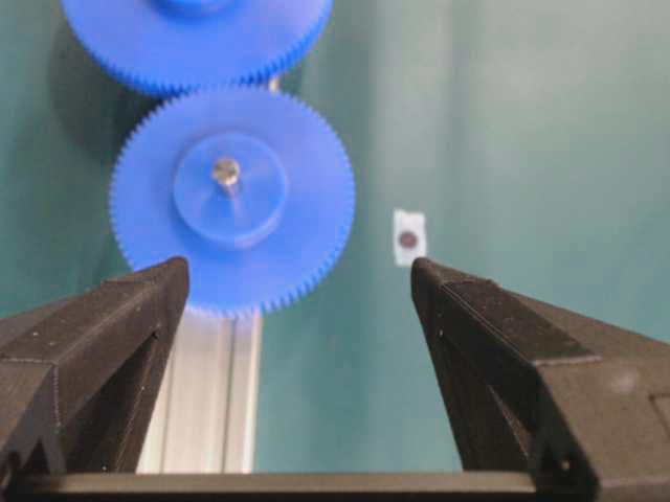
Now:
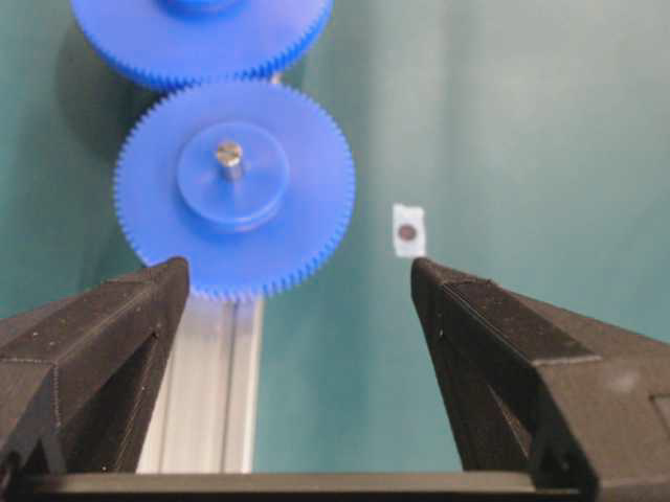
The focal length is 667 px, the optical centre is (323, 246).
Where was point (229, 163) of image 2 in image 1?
[227, 182]
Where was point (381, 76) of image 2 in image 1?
[383, 75]
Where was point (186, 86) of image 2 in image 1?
[182, 93]
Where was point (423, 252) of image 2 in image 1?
[423, 255]
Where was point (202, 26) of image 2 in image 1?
[197, 29]
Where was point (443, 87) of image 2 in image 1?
[446, 86]
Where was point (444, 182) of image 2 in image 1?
[446, 187]
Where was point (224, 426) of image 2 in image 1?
[224, 440]
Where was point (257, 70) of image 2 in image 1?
[254, 76]
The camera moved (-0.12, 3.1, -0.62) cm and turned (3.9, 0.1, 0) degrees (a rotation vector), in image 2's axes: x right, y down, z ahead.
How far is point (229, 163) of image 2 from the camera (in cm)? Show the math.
Match in image 1: (227, 182)
Lens distortion: small
Corrected for the turn = (227, 182) rotated by (-3.9, -0.1, 0) degrees = (226, 228)
Disparity in y = 228 − 163 = 65 px
Pixels from centre = 228 − 246 = -18 px
Depth = (focal length × move down − pixels from centre × move ahead) / disparity = (667 × 3.1 − (-18) × (-0.62)) / 65 = (2067.7 − 11.16) / 65 = 2056.54 / 65 = 31.6 cm
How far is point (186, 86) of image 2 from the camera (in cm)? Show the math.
Match in image 1: (182, 93)
Lens distortion: small
Corrected for the turn = (182, 93) rotated by (-3.9, -0.1, 0) degrees = (183, 140)
Disparity in y = 140 − 86 = 54 px
Pixels from centre = 140 − 246 = -106 px
Depth = (focal length × move down − pixels from centre × move ahead) / disparity = (667 × 3.1 − (-106) × (-0.62)) / 54 = (2067.7 − 65.72) / 54 = 2001.98 / 54 = 37.1 cm
